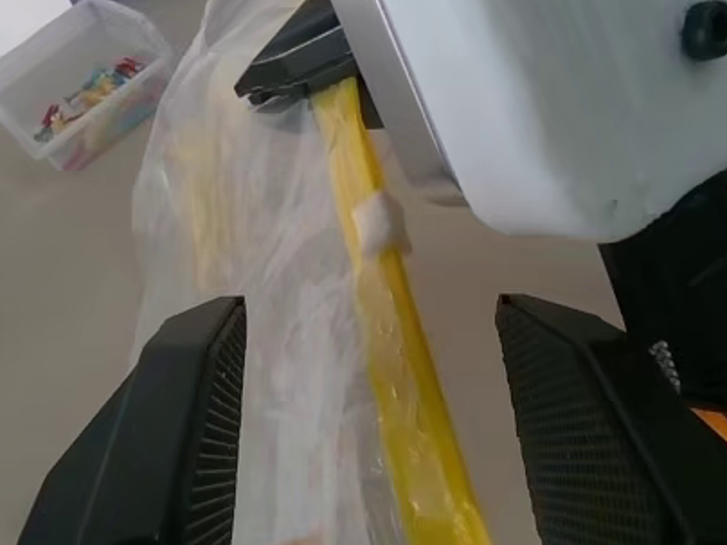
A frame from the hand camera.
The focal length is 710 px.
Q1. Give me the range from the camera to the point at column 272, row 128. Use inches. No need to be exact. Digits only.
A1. 7

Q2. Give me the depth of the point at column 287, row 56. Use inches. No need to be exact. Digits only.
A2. 6

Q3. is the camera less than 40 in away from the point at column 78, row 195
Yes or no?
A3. Yes

